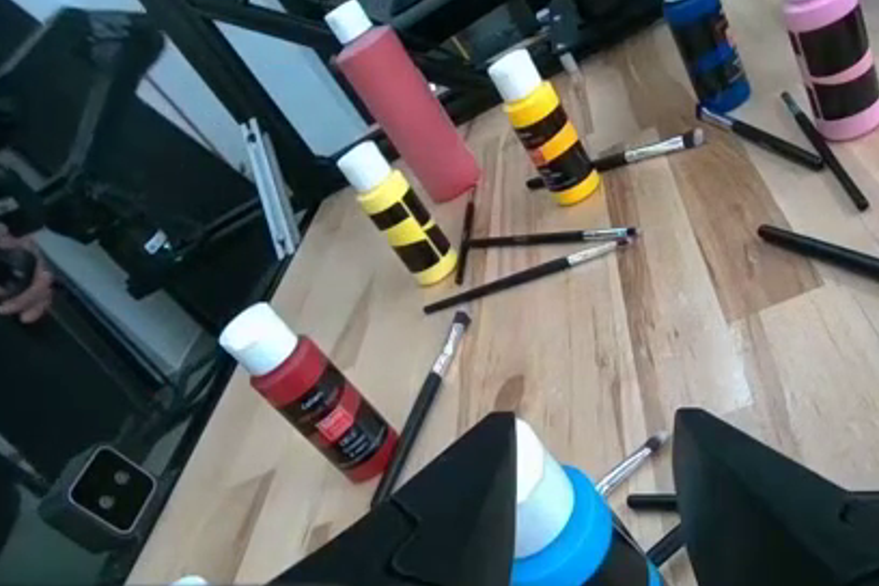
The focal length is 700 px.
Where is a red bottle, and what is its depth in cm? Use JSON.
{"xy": [302, 386], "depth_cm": 31.9}
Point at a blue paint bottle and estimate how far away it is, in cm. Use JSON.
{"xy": [694, 16], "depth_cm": 41.6}
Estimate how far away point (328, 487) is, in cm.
36.7
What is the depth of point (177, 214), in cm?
88.4
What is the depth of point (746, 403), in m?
0.270
